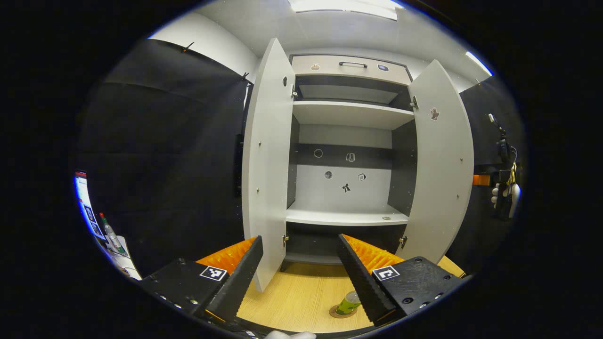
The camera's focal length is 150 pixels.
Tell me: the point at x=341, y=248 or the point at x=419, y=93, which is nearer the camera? The point at x=341, y=248.
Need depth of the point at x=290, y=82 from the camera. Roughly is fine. 408 mm.
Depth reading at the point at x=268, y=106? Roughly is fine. 286 mm.
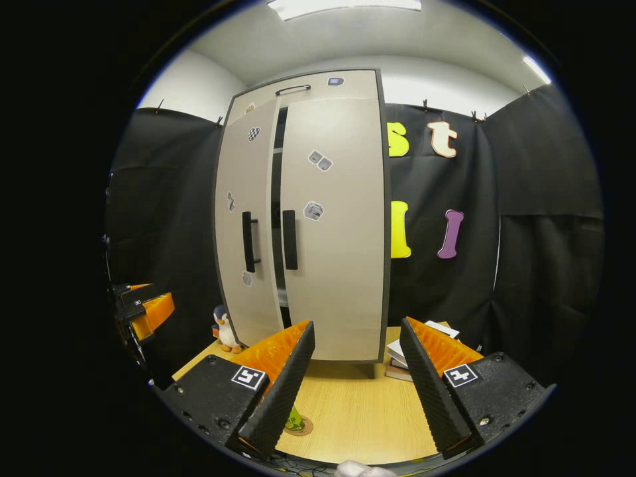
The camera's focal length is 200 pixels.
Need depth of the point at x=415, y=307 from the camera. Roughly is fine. 1010 mm.
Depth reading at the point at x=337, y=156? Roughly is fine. 425 mm.
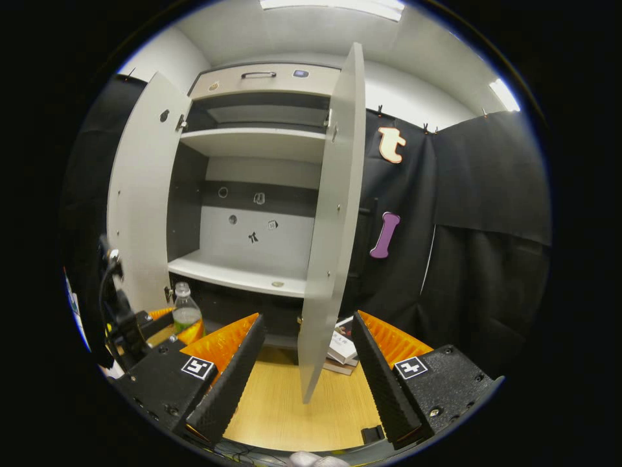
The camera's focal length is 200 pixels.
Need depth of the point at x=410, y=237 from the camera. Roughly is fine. 1168 mm.
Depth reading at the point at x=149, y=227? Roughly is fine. 388 mm.
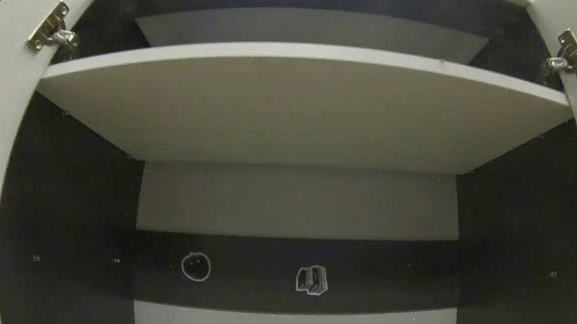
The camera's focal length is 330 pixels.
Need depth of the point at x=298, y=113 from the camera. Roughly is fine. 295 mm.
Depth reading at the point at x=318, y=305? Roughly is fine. 378 mm.
